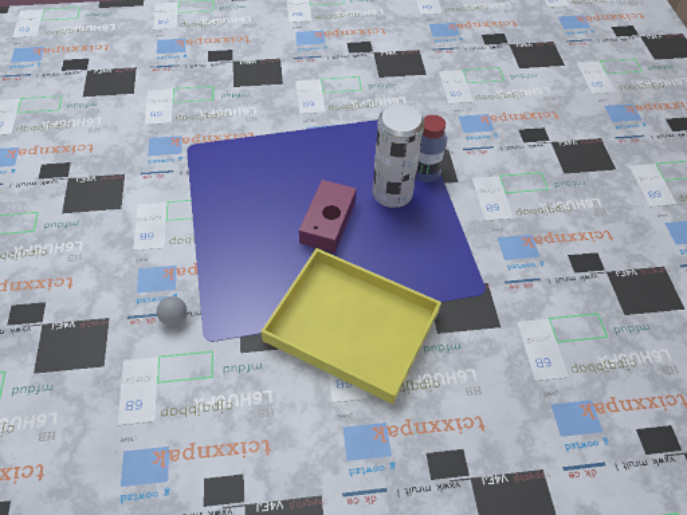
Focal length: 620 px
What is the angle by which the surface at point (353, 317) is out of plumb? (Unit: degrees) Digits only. 90
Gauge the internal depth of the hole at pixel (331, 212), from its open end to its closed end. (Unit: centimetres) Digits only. 2.1
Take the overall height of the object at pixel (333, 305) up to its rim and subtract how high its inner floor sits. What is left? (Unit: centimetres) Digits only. 2.0
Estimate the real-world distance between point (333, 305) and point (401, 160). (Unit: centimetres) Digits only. 18.7
